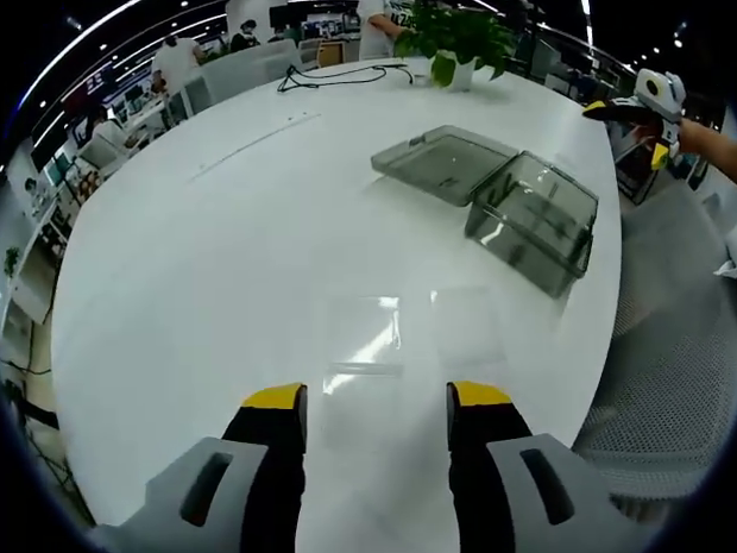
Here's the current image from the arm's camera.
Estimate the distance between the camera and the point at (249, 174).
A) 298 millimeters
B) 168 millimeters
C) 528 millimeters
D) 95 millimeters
A) 298 millimeters
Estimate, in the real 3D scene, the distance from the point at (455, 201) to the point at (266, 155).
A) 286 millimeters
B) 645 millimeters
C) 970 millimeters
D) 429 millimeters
A) 286 millimeters
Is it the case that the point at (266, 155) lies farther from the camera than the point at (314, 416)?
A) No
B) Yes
B) Yes
